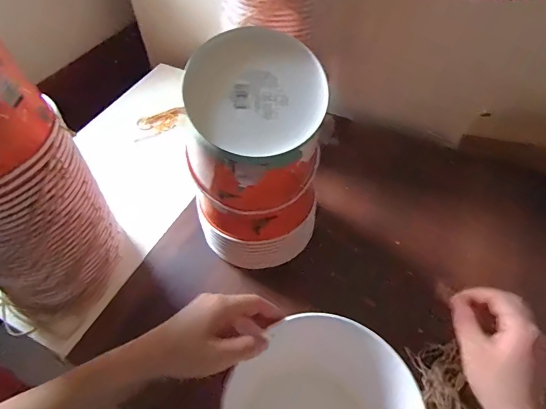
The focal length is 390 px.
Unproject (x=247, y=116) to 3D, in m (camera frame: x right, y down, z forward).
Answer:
(-0.023, -0.079, 0.355)

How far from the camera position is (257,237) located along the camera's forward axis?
1.663 feet

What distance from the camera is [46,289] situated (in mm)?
473

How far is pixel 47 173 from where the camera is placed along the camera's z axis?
0.39 metres

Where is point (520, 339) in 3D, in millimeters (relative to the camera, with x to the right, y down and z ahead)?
(195, 106, 311)

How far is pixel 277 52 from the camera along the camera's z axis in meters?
0.38

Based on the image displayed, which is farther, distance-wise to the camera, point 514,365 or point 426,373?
point 426,373

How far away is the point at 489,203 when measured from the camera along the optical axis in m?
0.65

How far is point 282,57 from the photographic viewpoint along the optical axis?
37.6 centimetres

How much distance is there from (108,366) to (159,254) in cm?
27.1

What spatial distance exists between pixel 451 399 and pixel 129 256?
0.45m

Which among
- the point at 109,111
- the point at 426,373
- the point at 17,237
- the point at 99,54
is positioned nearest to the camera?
the point at 17,237

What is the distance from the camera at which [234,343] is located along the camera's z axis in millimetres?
323

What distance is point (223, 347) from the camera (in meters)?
0.32

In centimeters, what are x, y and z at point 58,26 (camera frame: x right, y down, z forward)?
(-47.4, -39.3, 87.0)

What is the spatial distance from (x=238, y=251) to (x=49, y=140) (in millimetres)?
253

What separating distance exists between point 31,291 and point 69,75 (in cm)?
66.6

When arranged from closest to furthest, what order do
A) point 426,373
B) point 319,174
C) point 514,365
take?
point 514,365 → point 426,373 → point 319,174

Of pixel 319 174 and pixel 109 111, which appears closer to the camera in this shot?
pixel 319 174

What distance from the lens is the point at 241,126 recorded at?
1.147ft

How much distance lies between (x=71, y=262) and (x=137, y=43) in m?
0.77

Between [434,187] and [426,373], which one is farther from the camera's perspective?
[434,187]

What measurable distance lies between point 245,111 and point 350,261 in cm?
30.4
